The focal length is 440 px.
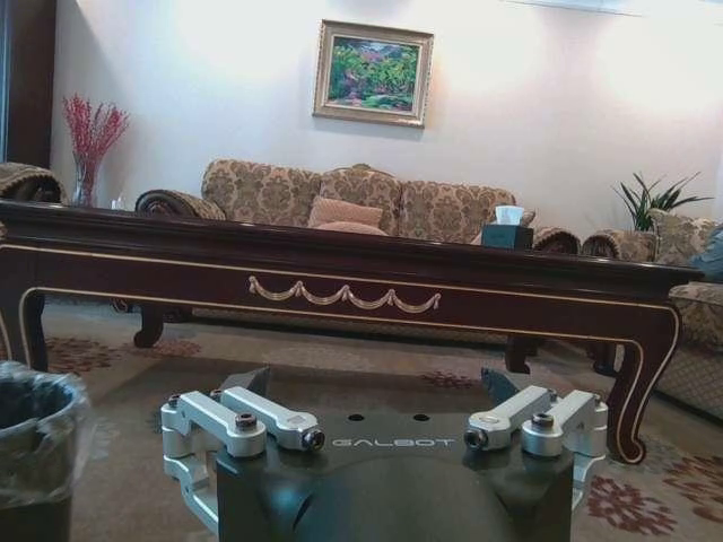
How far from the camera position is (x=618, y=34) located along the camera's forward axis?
3.170 metres

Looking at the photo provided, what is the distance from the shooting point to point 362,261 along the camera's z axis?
41.32 inches

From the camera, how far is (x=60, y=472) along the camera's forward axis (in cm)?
50.9

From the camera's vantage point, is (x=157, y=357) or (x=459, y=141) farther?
(x=459, y=141)

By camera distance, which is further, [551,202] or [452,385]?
[551,202]

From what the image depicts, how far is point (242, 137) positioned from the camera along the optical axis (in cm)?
312.2

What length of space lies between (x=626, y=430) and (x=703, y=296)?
2.208 feet

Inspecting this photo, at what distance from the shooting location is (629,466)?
1.096m

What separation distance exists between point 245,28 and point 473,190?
1.946 m

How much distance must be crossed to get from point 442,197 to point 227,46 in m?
1.834

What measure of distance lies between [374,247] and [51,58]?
3.228 meters

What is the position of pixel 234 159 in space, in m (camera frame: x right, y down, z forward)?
(-0.794, -0.752, 2.898)

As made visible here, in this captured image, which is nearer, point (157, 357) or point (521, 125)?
point (157, 357)

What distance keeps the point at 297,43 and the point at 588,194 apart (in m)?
2.358

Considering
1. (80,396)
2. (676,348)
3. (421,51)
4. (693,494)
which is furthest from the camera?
(421,51)

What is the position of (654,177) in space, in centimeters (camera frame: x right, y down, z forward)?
(220.8, -71.4, 323.7)

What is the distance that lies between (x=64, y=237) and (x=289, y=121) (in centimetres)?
234.2

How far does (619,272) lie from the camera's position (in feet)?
3.481

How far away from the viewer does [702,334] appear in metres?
1.446

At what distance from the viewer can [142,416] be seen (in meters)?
1.133

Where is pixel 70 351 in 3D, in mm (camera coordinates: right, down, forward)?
(-1031, 281, 1591)

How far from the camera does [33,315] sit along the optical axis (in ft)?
3.470

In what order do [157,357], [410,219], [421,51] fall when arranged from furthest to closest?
[421,51] > [410,219] > [157,357]
